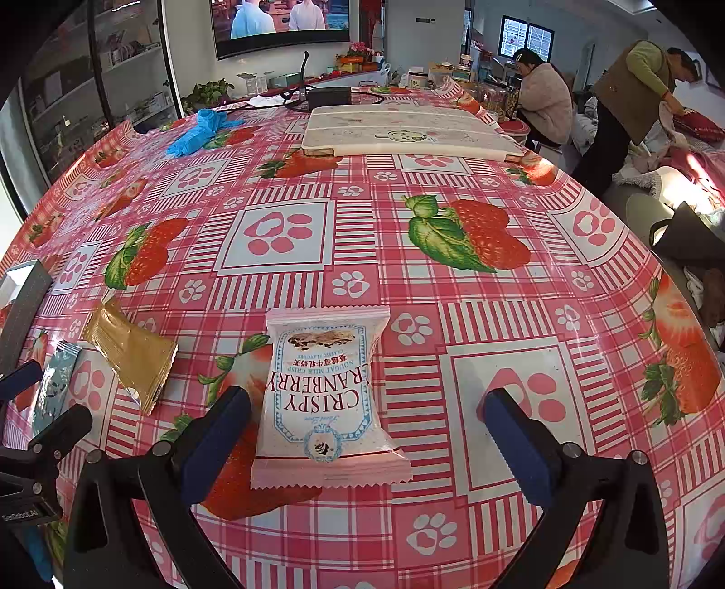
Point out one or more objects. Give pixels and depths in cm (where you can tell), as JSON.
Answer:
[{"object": "dark bag", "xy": [688, 235]}, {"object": "white Crispy Cranberry packet", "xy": [324, 389], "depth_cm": 9.6}, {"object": "white board", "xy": [408, 134], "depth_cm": 25.5}]

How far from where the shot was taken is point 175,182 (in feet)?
0.775

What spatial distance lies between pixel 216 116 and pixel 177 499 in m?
0.498

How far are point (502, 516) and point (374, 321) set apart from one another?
0.102 meters

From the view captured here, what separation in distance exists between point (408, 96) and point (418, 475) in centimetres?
57.1

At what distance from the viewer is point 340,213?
183 mm

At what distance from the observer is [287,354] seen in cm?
10.4

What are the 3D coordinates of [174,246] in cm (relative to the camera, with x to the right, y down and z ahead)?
(-14.3, -4.7, 16.9)

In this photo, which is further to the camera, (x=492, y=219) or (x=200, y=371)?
(x=492, y=219)

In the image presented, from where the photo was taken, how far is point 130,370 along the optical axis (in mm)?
103

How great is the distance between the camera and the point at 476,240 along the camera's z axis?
16.8 centimetres

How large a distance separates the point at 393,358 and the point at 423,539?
80mm

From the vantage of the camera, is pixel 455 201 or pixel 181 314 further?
pixel 455 201

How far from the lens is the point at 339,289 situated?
0.145m

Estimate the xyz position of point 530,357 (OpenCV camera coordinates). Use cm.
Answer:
(8.2, 2.4, 12.1)

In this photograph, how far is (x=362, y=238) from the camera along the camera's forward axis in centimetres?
16.8

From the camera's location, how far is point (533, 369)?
0.383ft

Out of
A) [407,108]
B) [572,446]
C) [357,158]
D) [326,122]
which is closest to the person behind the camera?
[572,446]
